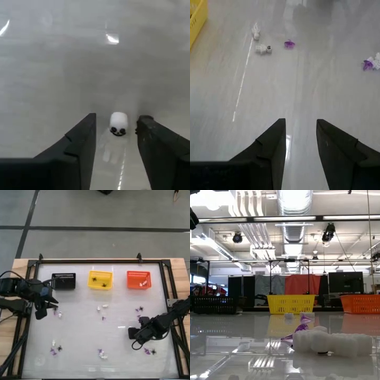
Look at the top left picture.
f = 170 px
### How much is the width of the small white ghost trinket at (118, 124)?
Roughly 0.4 inches.

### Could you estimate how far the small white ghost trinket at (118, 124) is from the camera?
Roughly 4.1 inches.

